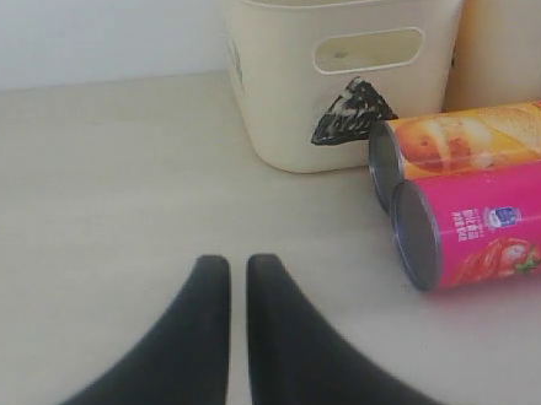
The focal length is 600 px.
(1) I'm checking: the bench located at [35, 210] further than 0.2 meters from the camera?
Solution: Yes.
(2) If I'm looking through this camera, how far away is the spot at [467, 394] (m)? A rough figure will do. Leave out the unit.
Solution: 0.33
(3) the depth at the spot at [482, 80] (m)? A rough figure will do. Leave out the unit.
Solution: 0.49
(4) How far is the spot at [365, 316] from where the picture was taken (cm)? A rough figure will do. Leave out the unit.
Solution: 37
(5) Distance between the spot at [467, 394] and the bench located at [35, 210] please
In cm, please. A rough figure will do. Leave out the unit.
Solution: 33
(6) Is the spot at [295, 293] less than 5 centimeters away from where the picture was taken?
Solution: No.
